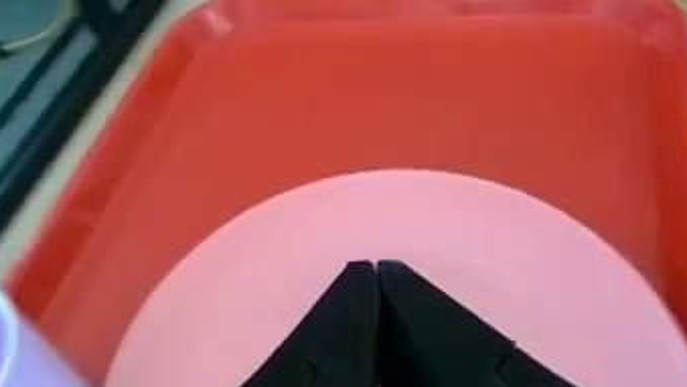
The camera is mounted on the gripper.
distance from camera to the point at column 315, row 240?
35 cm
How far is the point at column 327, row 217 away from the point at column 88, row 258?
15 cm
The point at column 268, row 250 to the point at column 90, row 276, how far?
11 cm
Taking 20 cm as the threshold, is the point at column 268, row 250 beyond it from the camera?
yep
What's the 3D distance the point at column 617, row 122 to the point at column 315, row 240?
19 cm
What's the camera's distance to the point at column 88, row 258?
39 cm
